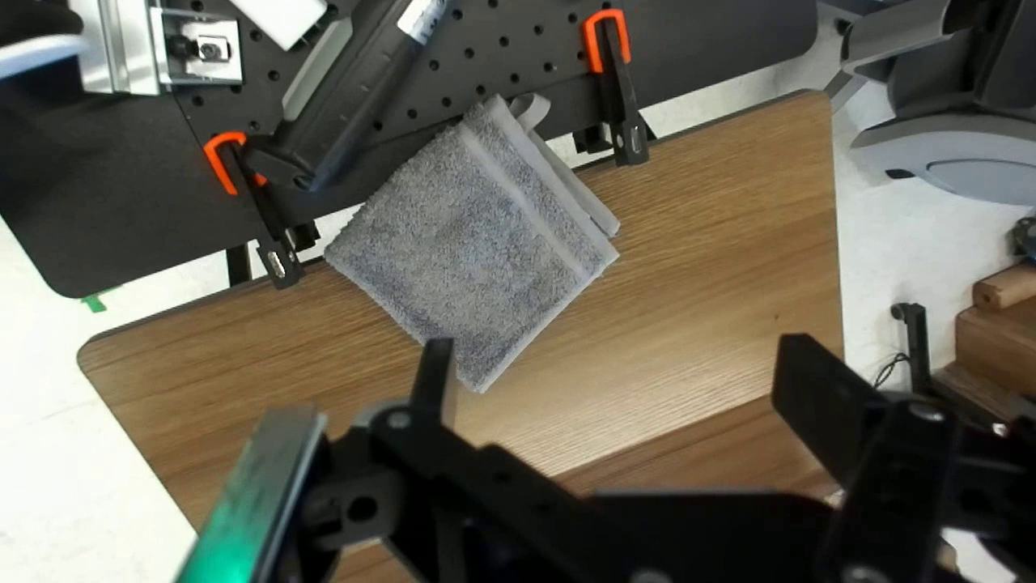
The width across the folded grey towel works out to 182 millimeters.
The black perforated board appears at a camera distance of 421 millimeters.
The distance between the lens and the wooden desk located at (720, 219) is 512 millimeters.
